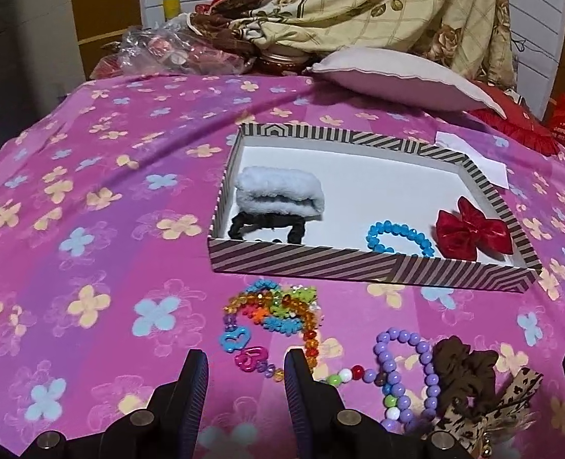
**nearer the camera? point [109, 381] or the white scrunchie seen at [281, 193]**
Point [109, 381].

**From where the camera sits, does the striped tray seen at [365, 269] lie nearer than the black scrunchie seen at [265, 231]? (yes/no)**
Yes.

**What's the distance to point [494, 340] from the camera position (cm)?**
~22.0 cm.

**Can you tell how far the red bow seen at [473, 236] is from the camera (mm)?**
~290 mm.

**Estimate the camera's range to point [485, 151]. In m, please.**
~0.525 m.

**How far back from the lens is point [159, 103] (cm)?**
~57.0 cm.

